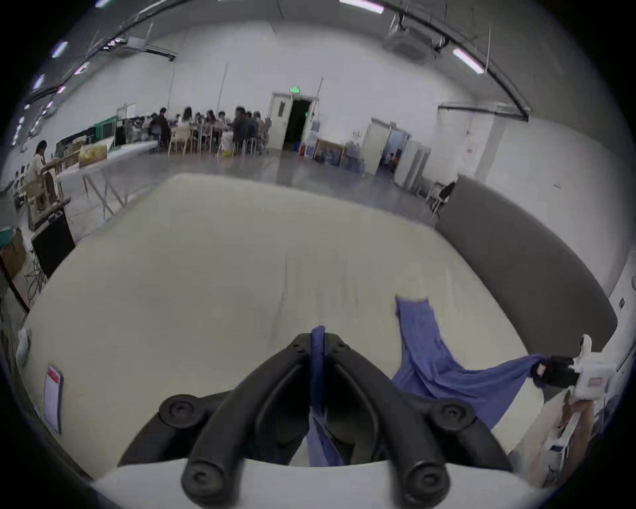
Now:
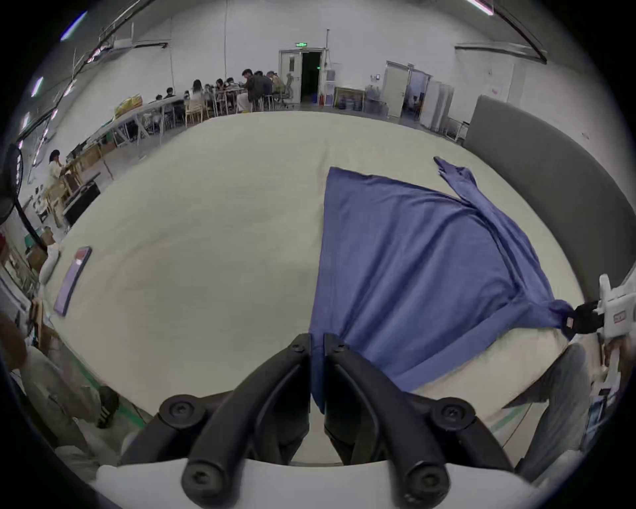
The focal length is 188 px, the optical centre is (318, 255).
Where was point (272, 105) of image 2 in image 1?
[254, 150]
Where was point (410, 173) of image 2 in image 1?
[365, 330]
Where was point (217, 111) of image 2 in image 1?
[201, 145]
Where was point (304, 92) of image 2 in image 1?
[287, 139]
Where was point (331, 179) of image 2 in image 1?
hidden
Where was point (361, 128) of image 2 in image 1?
[328, 229]
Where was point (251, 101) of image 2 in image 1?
[235, 141]
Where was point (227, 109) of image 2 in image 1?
[210, 145]
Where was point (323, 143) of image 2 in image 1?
[277, 276]
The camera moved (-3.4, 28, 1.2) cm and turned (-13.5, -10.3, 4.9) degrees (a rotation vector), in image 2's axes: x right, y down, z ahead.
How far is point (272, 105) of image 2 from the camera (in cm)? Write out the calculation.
Match in image 1: (254, 150)
Lens distortion: too large to triangulate
Depth by eye ≈ 400.1 cm
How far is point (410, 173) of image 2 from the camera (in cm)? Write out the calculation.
Match in image 1: (365, 330)
Lens distortion: too large to triangulate
Depth by eye ≈ 41.9 cm
